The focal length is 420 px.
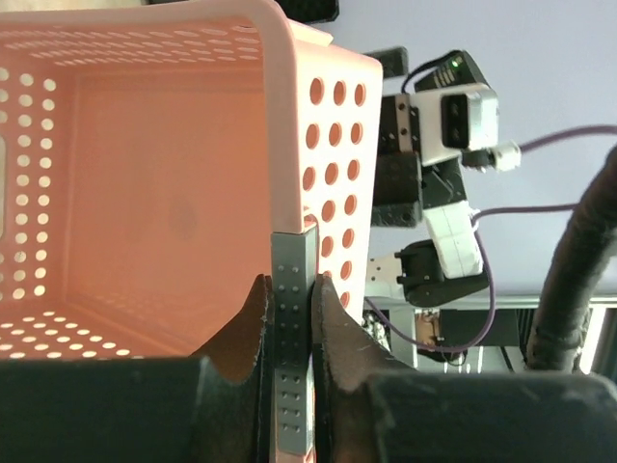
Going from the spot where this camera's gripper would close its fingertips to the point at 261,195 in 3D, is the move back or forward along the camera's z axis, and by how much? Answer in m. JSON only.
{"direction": "forward", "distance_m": 0.079}

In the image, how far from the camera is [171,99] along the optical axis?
0.812ft

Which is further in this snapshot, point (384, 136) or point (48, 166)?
point (384, 136)

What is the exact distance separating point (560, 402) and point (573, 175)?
3.418ft

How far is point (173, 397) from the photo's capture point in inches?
1.53

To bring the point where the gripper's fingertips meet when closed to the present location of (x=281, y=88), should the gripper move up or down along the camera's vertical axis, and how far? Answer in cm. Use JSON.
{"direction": "up", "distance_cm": 6.0}

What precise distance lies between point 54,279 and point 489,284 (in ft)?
1.80

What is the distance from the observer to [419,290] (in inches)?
25.47

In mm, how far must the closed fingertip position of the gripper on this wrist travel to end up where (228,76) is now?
131

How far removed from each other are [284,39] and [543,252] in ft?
3.43

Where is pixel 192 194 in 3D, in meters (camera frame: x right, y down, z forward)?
(-0.071, -0.023, 0.253)

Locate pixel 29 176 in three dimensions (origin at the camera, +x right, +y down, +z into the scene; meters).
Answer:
(-0.200, -0.040, 0.289)

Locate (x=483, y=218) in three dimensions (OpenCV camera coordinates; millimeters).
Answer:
(407, -30, 982)

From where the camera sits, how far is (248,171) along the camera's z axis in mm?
232

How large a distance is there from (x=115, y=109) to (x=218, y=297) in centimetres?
14.4

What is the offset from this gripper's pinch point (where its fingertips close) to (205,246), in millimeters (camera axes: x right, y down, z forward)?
(-58, -10, 104)

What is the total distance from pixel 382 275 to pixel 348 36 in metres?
0.49

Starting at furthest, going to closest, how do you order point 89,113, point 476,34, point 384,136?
1. point 476,34
2. point 384,136
3. point 89,113

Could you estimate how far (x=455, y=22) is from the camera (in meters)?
0.81

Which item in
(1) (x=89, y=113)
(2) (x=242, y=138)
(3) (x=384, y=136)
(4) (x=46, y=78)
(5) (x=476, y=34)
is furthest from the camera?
(5) (x=476, y=34)

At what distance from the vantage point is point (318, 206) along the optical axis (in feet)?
0.47

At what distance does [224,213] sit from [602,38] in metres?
0.89

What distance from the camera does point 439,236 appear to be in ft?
1.79

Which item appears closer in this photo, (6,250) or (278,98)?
(278,98)

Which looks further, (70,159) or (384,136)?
(384,136)

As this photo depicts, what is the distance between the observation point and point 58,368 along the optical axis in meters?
0.03

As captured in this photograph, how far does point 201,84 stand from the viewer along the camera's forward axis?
9.17 inches
